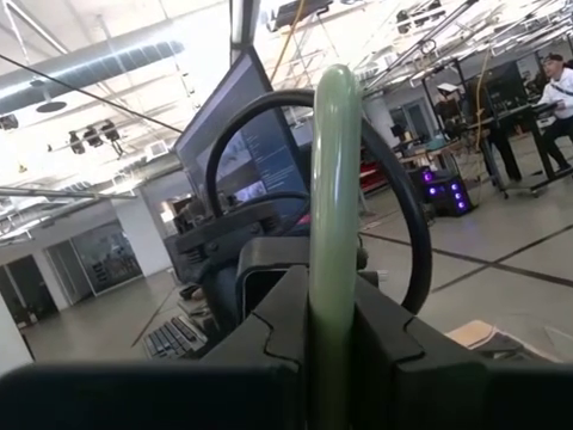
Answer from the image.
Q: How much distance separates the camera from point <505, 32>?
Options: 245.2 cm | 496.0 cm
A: 496.0 cm
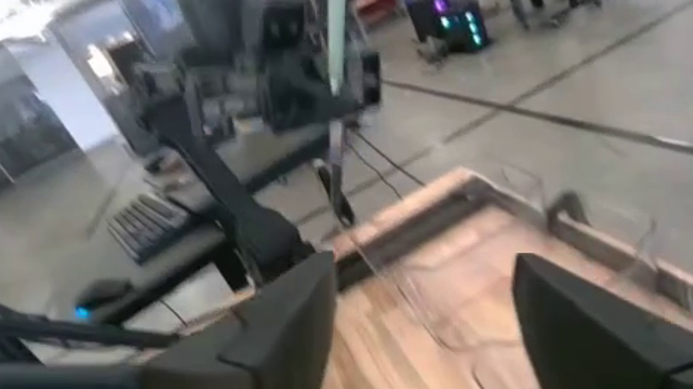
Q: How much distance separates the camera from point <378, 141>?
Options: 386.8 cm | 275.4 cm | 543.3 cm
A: 386.8 cm
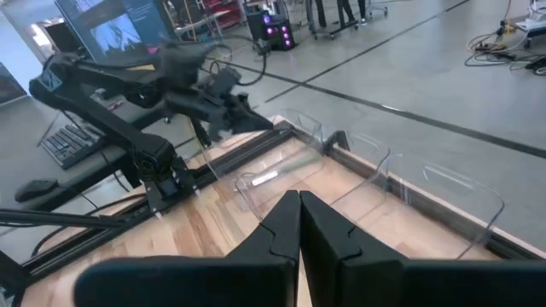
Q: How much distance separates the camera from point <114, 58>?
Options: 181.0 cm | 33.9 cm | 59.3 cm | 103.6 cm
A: 103.6 cm
